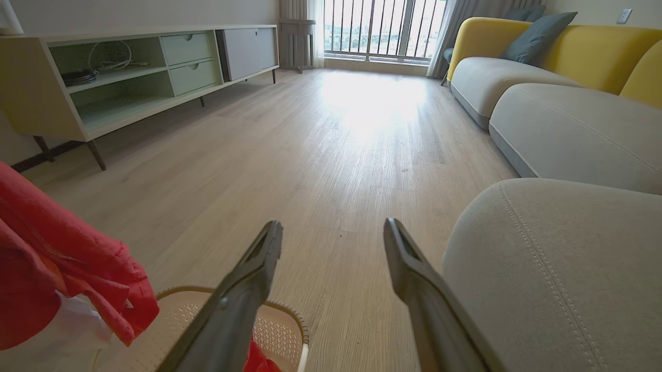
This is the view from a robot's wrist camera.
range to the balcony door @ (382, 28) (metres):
3.5
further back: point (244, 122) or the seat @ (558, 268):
point (244, 122)
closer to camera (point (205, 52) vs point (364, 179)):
point (364, 179)
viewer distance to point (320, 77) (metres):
3.0
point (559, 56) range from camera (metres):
1.7
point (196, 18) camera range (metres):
2.0
